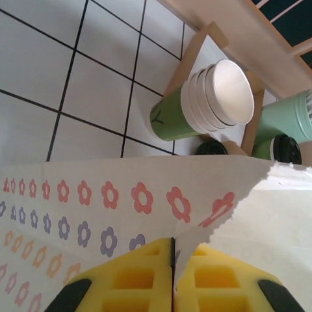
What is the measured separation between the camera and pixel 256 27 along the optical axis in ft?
1.902

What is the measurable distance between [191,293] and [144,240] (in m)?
0.058

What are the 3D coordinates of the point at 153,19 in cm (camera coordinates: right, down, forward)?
(-0.4, -25.8, 48.7)

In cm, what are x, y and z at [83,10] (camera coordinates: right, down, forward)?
(-10.9, -22.0, 39.4)

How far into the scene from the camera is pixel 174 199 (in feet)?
0.348

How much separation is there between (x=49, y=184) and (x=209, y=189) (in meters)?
0.140

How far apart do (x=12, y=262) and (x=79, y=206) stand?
0.102 metres

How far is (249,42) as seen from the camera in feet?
2.052

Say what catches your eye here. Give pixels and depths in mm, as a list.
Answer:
- mint-green straw cup [289, 117]: 511 mm

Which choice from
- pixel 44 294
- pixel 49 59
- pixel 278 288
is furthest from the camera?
pixel 49 59

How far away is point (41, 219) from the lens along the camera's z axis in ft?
0.634

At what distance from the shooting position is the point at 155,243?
85 millimetres

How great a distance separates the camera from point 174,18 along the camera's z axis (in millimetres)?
528

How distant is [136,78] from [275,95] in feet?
1.812

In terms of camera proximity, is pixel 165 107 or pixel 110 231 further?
pixel 165 107

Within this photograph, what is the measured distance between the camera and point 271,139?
503 mm

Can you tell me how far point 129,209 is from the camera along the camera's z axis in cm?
12.6
